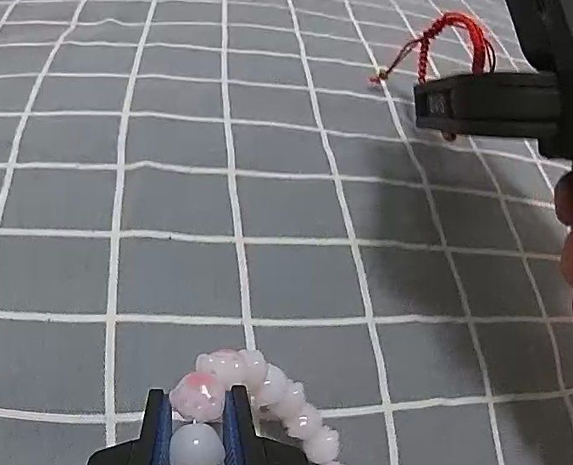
Question: Ranking the surface at <316, 84> and the surface at <376, 210> by distance from the camera, which comes out farther?
Answer: The surface at <316, 84> is more distant.

Question: Which of the grey checked bedsheet at <47, 85> and the surface at <160, 25> is the camera farther from?
Answer: Probably the surface at <160, 25>.

Question: Between the surface at <507, 243> and the grey checked bedsheet at <47, 85>, what's the distance, in centimeters?
Answer: 25.4 cm

